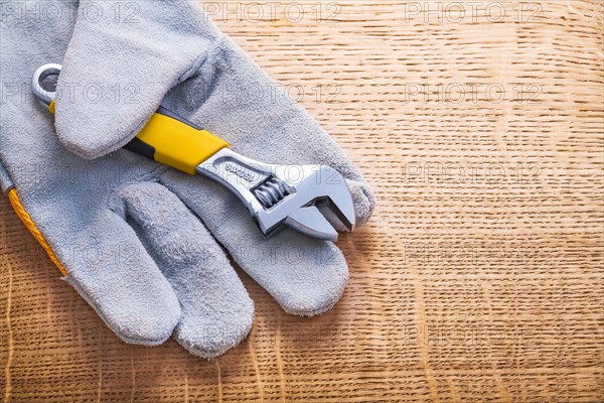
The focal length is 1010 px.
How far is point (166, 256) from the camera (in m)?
0.443
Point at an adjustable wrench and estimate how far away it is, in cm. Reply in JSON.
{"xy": [238, 172], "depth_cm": 44.7}
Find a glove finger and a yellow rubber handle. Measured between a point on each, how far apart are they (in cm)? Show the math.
Glove finger: pixel (273, 256), depth ≈ 44.5 cm
Yellow rubber handle: pixel (173, 141), depth ≈ 44.6 cm
Difference across the image ≈ 6.7 cm
Depth difference = 44.6 − 44.5 = 0.1 cm
Straight-line distance = √(difference across the image² + depth difference²) = √(6.7² + 0.1²) = 6.7 cm
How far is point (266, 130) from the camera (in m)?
0.458
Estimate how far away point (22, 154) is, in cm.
44.7
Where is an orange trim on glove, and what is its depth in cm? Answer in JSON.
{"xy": [33, 228], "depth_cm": 44.5}
